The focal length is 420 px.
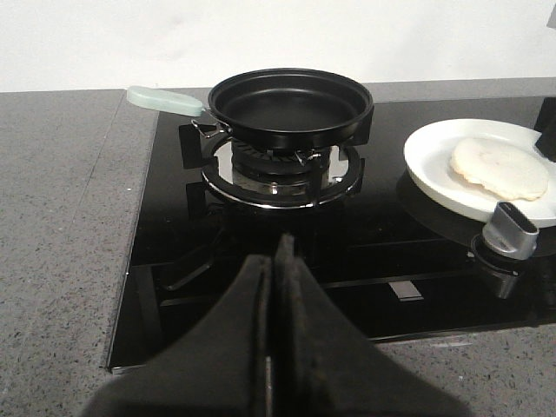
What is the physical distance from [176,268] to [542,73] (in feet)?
2.524

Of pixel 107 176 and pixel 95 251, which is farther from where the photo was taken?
pixel 107 176

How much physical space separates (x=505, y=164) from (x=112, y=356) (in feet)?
1.349

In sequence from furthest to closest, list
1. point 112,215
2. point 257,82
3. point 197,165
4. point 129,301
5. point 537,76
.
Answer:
point 537,76 → point 257,82 → point 197,165 → point 112,215 → point 129,301

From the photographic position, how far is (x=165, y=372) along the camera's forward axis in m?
0.062

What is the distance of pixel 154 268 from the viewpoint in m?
0.345

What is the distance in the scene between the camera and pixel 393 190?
451 mm

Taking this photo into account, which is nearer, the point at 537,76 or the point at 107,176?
the point at 107,176

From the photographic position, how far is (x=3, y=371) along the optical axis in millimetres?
271

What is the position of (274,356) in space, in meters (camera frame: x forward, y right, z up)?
(0.097, -0.001, -0.038)

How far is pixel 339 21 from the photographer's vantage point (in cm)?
67.8

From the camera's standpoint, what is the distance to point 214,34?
2.168 feet

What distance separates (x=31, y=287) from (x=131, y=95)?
0.171m

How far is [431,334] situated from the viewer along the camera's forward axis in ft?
0.987

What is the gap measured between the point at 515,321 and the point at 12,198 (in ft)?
1.509

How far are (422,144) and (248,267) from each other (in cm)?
43.6

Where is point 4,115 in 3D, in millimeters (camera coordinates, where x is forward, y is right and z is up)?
(589, -376, 100)

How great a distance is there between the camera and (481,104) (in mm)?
664

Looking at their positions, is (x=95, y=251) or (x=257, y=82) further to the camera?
(x=257, y=82)

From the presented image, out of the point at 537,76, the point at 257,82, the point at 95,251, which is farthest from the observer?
the point at 537,76

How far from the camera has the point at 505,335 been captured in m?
0.302

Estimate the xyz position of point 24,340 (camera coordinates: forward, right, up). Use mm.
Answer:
(291, -172, -102)

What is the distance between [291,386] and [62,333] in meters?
0.274
